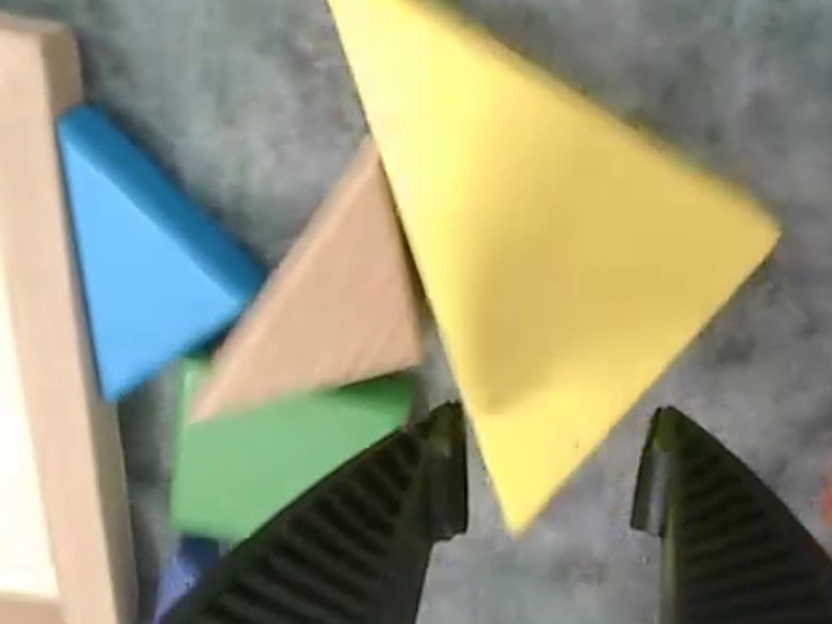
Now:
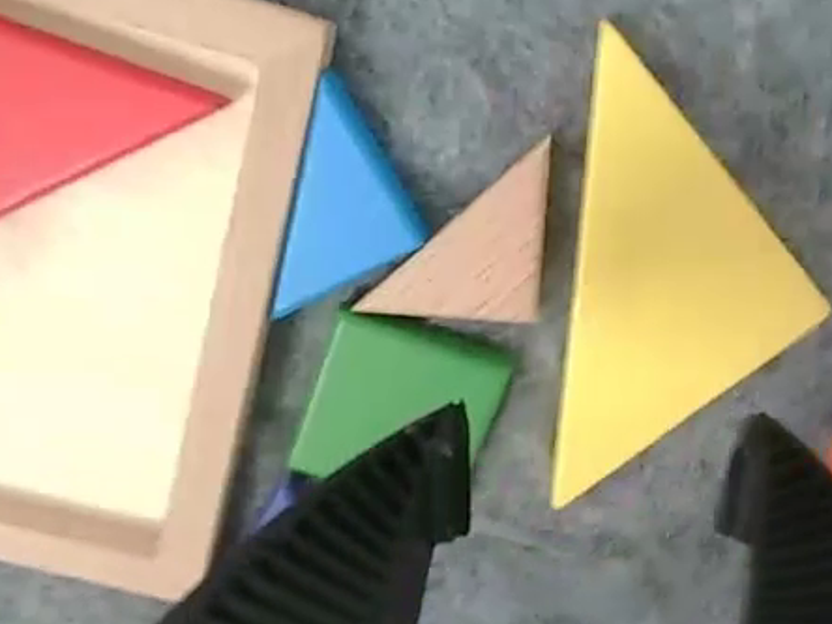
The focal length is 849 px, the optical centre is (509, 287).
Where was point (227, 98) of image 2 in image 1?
out of view
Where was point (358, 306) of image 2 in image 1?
[200, 365]
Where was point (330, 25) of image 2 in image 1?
[57, 28]
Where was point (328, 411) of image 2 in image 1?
[201, 481]
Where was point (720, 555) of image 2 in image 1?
hidden
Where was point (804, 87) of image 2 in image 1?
[722, 5]
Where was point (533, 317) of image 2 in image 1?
[418, 358]
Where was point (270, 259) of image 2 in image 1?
[72, 331]
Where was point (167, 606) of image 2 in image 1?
out of view
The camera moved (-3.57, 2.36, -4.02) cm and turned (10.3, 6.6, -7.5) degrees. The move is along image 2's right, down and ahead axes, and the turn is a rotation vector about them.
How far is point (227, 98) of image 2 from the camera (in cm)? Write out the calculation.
In image 1: out of view, so can't triangulate
Depth by eye ≈ 14.8 cm
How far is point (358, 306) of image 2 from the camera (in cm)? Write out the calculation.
In image 1: (200, 365)
Lens distortion: small
With the camera's turn undone = (200, 365) rotated by (-10.3, -6.6, 7.5) degrees = (54, 479)
Parallax in x = 54 - 358 = -304 px
Pixels from centre = 54 - 509 = -455 px
Depth = (focal length · move right - pixels from centre · move ahead) / parallax = (849 · (-3.57) - (-455) · (-4.02)) / (-304) = (-3030.93 - 1829.1) / (-304) = -4860.03 / (-304) = 16.0 cm
